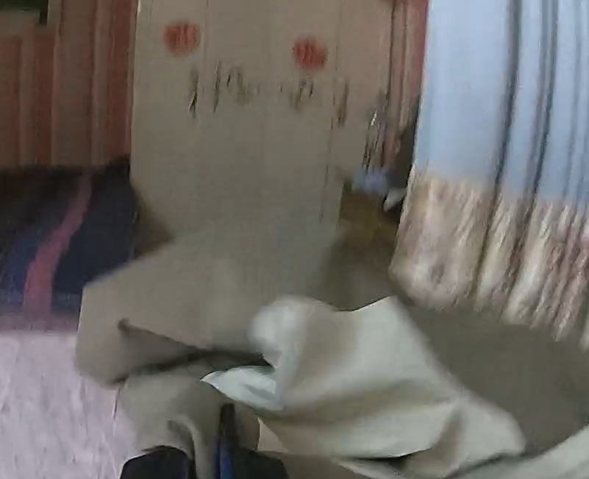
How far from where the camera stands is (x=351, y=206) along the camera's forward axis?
7.414ft

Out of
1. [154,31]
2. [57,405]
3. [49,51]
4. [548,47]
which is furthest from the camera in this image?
[49,51]

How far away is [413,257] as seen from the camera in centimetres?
76.9

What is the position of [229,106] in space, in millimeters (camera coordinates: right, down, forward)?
(-363, -801, 2625)

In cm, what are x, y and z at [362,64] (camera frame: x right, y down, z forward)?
(48.4, -114.8, 282.4)

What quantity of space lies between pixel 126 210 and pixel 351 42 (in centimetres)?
182.4

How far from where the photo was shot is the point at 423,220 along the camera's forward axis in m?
0.746

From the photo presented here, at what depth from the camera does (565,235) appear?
75.0 cm

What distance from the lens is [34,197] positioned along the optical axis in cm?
202.9

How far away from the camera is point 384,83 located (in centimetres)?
290.1

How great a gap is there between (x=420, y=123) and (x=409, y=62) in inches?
92.29

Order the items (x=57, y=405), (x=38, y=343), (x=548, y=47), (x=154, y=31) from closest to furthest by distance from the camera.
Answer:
(x=57, y=405), (x=38, y=343), (x=548, y=47), (x=154, y=31)

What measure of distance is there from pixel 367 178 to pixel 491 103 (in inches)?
59.58

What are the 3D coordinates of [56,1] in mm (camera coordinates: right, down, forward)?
(-1530, -1749, 2564)

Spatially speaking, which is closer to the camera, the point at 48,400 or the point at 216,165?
the point at 48,400

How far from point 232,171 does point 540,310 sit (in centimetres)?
218.6

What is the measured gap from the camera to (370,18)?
2766mm

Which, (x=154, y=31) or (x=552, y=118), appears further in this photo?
(x=154, y=31)

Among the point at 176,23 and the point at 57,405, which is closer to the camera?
the point at 57,405

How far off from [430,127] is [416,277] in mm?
252

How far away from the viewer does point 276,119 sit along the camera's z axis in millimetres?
2739

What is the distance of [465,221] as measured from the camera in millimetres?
685

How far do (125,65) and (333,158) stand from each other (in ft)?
5.125
